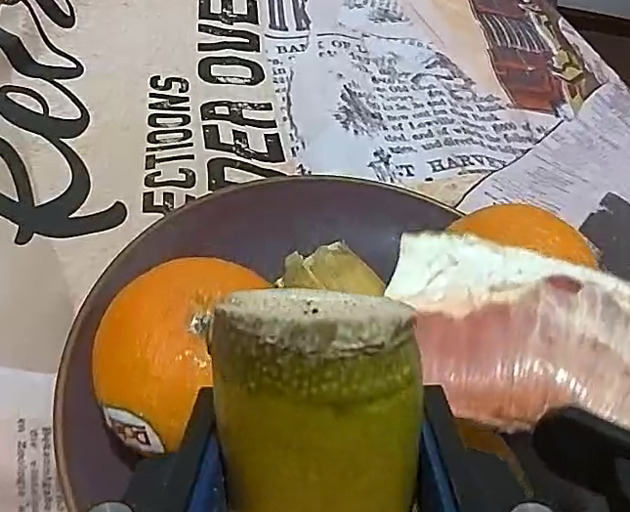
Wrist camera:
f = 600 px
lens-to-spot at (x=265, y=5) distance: 395 mm
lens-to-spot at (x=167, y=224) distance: 208 mm
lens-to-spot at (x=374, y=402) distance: 86 mm
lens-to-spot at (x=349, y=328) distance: 85 mm
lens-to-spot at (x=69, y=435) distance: 156 mm
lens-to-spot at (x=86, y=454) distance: 155 mm
